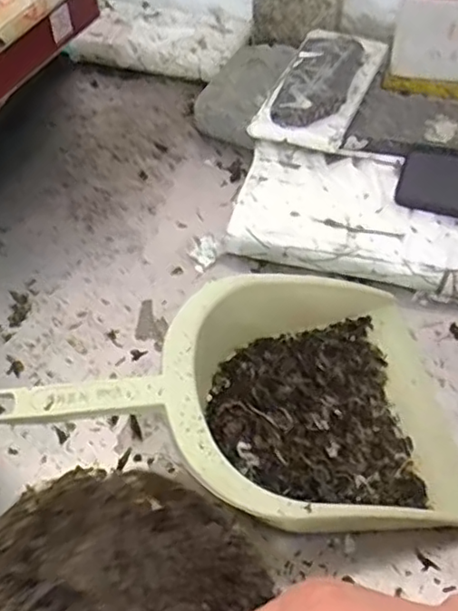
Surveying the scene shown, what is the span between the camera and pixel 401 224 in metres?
0.65

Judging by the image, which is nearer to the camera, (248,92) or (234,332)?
(234,332)

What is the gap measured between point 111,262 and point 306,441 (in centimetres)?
28.2

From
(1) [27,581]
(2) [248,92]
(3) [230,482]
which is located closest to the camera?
(1) [27,581]

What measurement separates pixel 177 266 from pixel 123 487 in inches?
14.52

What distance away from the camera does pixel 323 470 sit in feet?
1.64

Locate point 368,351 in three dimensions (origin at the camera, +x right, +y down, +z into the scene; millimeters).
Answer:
(125, 41, 581)

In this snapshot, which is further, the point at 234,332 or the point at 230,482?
the point at 234,332

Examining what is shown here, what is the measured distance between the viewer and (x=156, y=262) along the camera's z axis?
0.66m

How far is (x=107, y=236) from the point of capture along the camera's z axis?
2.259 feet

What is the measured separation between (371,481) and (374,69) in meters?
0.51

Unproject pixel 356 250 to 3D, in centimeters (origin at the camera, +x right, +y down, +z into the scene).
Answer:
(12.4, -5.3, 62.9)

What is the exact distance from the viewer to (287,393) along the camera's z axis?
53.8 cm

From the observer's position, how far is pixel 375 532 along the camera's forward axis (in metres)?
0.48

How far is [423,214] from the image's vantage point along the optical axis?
0.66 meters

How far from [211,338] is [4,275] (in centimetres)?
23.9

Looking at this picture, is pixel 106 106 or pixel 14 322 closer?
pixel 14 322

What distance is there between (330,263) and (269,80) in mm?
279

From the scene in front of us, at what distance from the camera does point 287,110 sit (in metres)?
0.70

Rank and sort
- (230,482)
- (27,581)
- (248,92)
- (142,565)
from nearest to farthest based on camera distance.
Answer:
1. (27,581)
2. (142,565)
3. (230,482)
4. (248,92)

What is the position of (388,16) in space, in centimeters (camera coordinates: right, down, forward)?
(20.4, -37.0, 84.2)

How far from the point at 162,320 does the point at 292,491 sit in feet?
0.69

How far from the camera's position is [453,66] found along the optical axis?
799 millimetres
